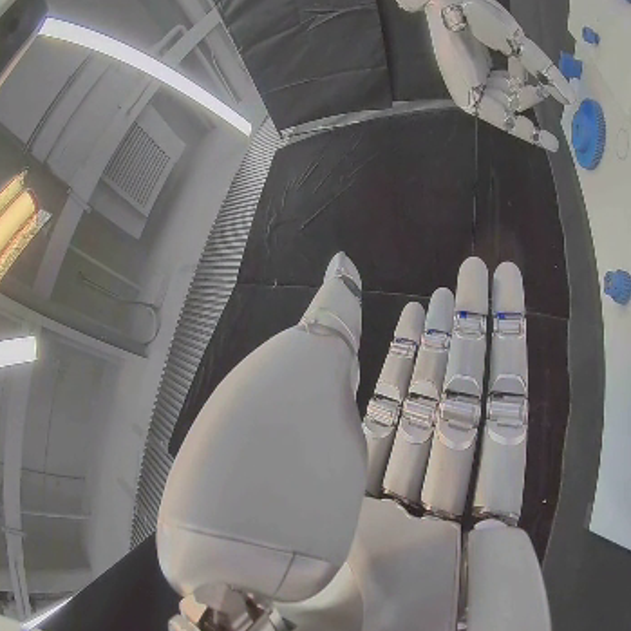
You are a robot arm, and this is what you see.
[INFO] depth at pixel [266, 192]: 1.31 meters
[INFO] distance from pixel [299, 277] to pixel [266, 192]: 0.59 meters
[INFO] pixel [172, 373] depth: 1.38 meters
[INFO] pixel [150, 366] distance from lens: 1.55 meters
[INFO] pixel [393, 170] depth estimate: 0.89 meters
